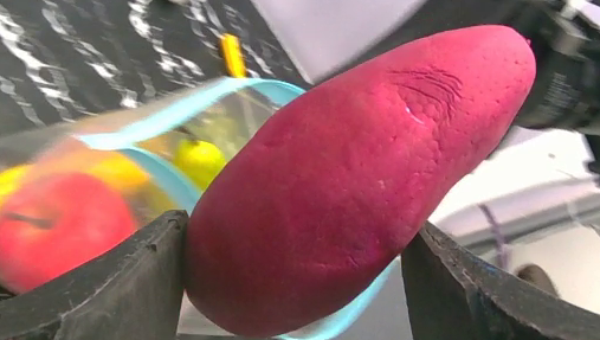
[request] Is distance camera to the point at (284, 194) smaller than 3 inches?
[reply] No.
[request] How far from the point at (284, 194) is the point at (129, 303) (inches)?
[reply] 1.6 inches.
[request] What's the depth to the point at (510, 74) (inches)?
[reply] 4.9 inches.
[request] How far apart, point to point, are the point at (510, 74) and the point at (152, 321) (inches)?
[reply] 4.0 inches.
